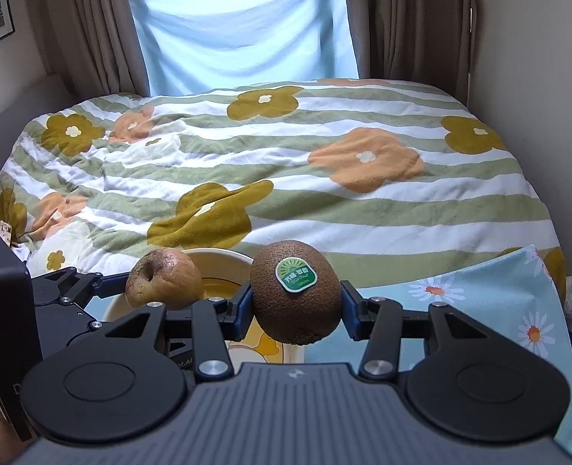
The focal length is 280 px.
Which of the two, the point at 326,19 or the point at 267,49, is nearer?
the point at 326,19

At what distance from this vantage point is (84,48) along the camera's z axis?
0.941m

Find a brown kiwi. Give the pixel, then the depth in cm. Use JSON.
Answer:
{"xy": [296, 293], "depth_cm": 11.9}

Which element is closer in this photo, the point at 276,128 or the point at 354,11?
the point at 276,128

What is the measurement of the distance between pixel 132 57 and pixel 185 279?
1.522m

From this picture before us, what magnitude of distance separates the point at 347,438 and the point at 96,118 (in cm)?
147.5

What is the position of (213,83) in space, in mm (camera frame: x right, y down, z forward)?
(-393, -788, 1319)

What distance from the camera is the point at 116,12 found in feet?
2.875

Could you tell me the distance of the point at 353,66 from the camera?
1236 millimetres

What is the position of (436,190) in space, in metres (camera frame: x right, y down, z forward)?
(0.339, -0.093, 0.566)

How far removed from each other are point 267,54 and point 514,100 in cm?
113.7

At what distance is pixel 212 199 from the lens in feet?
2.127

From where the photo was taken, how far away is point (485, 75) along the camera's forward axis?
80.5 cm

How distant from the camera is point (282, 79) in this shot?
4.222ft

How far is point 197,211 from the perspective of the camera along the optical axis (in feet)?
2.052

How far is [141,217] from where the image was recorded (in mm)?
662

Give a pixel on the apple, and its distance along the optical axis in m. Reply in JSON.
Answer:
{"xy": [163, 280], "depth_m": 0.208}

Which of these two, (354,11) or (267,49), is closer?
(354,11)

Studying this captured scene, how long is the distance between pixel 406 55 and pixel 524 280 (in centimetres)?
119.1
